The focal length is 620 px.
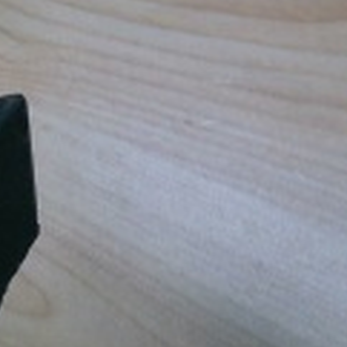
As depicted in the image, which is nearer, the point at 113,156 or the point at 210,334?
the point at 210,334

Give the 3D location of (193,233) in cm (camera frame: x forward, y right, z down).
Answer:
(15.8, 0.5, 1.5)

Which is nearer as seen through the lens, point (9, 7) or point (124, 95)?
point (124, 95)

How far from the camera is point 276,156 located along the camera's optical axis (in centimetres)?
16.7

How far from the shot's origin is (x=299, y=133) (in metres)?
0.170

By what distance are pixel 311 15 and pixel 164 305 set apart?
0.102 m

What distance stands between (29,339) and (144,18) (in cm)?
10.3

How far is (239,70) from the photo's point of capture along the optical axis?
183mm

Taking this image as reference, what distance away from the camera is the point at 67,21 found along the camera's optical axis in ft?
0.654

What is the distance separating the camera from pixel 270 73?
182mm

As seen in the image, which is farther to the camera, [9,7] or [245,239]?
[9,7]

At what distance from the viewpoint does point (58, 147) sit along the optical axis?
174 millimetres

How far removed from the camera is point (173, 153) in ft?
0.558

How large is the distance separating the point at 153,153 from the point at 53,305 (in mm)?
47

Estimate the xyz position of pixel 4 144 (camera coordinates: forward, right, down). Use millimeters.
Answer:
(91, -24, -4)

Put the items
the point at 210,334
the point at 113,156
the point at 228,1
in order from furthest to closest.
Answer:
the point at 228,1, the point at 113,156, the point at 210,334

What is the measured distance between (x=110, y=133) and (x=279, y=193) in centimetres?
5.0

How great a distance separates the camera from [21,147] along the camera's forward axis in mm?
97

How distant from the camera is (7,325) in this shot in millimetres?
150

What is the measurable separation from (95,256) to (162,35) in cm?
7.4

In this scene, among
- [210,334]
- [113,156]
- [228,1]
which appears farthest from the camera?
[228,1]

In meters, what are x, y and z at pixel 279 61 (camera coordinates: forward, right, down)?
(0.183, 0.032, -0.034)

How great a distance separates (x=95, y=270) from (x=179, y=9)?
90 millimetres
